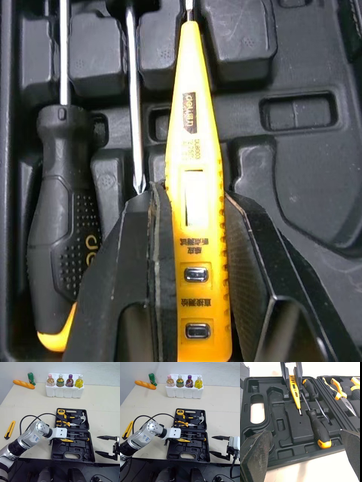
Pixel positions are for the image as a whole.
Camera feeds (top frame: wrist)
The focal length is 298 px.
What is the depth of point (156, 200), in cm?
8.3
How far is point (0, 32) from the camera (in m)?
0.112
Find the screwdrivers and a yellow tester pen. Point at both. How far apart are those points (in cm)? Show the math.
Screwdrivers: at (60, 225), depth ≈ 9.6 cm
Yellow tester pen: at (195, 195), depth ≈ 9.1 cm
Difference across the image ≈ 4.5 cm
Depth difference = 9.6 − 9.1 = 0.5 cm
Total distance = √(difference across the image² + depth difference²) = √(4.5² + 0.5²) = 4.5 cm
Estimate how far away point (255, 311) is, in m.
0.065
